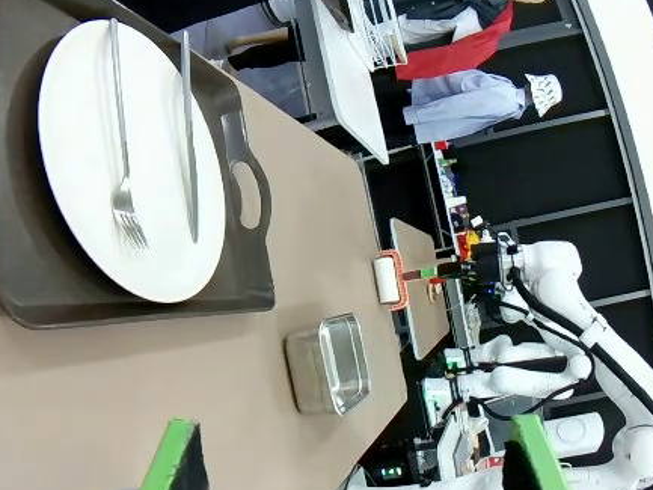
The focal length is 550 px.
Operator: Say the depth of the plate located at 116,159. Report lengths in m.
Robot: 0.429
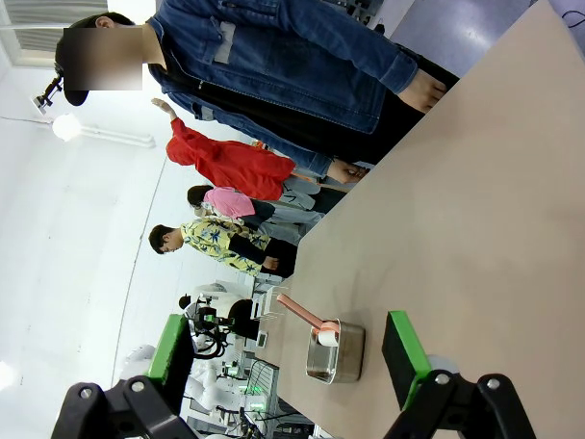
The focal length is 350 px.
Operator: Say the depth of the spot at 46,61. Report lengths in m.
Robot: 3.308
